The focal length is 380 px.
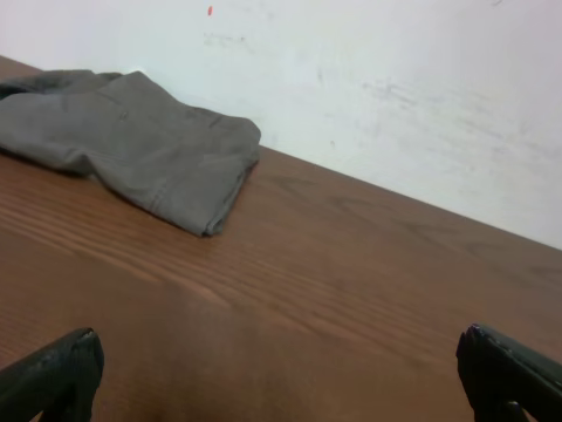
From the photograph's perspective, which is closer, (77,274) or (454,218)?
(77,274)

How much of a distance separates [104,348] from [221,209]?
174mm

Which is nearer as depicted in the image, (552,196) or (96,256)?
(96,256)

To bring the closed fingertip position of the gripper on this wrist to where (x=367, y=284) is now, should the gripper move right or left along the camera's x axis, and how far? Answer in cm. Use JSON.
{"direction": "right", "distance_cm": 9.1}

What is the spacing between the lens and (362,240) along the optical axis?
46.8 centimetres

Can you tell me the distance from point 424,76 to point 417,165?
135 mm

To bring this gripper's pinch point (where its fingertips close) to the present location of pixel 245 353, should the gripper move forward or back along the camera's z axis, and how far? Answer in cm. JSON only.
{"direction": "forward", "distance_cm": 19.0}

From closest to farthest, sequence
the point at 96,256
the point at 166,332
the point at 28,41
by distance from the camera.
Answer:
the point at 166,332 < the point at 96,256 < the point at 28,41

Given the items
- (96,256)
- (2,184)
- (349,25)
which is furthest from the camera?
(349,25)

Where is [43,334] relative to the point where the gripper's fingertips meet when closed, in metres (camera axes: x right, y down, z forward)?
(-0.157, 0.048, 0.155)

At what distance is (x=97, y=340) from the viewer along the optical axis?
94mm

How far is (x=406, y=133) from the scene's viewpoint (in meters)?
0.570

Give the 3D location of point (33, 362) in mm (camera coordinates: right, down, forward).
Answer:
(-47, 29, 71)

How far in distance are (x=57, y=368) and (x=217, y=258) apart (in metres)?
0.288

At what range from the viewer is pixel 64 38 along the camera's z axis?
0.570m

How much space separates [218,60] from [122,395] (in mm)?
464

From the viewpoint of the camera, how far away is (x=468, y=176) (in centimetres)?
59.0

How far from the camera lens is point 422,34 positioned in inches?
19.69

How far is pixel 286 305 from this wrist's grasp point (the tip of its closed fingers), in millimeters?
250

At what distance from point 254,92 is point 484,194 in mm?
394

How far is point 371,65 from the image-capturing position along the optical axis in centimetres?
52.8

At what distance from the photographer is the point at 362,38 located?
0.513 m

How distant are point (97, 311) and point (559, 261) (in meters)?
0.654

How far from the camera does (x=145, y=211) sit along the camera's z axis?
39.0 centimetres

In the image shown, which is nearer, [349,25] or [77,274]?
[77,274]

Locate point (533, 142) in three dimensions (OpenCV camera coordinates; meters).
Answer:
(0.368, -0.100, 0.550)

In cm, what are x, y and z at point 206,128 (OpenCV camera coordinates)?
(-9.7, -10.7, 49.6)
